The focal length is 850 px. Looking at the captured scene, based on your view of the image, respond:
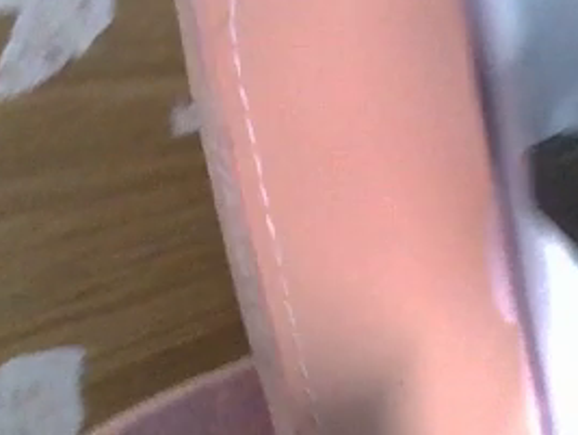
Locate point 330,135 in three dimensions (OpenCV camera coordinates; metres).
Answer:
(0.006, -0.011, 0.113)

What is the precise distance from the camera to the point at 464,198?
12.6 centimetres

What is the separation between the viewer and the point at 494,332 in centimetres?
13.1

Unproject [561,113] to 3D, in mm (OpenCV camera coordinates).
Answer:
(46, -18, 139)

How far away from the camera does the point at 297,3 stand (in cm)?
11.0

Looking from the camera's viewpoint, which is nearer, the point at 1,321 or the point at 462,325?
the point at 1,321

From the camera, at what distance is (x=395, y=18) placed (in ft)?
0.391

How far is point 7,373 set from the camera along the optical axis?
10.5 cm

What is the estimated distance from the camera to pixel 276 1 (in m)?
0.108

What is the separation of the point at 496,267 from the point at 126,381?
0.057 metres

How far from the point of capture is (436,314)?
123 mm

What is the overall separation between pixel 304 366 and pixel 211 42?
0.137ft

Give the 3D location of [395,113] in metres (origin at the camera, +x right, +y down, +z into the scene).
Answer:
(0.015, -0.015, 0.119)

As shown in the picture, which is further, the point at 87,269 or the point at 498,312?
the point at 498,312

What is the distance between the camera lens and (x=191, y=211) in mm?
116

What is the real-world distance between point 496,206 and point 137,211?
55mm

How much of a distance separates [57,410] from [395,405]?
0.142ft

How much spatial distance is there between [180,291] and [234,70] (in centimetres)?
3.0

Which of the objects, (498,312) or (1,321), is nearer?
(1,321)

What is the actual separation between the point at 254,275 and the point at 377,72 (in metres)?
0.033

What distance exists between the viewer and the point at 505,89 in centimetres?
13.1
